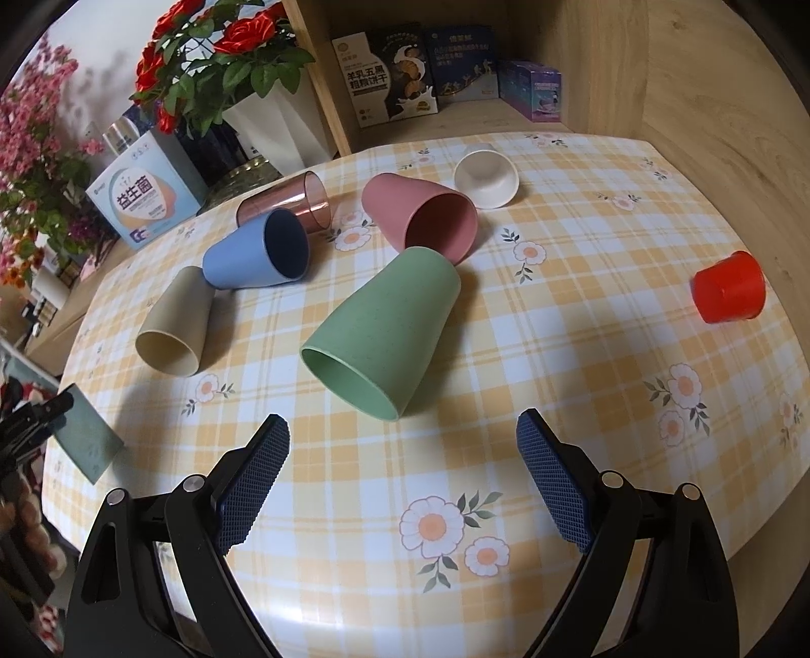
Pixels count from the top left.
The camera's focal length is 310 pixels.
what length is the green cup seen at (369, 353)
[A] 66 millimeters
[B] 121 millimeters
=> [B]
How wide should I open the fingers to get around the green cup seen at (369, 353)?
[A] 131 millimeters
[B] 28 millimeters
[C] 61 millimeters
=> [C]
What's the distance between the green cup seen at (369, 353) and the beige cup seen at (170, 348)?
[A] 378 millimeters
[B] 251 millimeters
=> [B]
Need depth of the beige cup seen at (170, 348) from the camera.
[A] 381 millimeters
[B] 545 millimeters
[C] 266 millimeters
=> [C]
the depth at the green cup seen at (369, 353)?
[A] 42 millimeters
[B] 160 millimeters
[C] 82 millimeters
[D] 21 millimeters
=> [B]
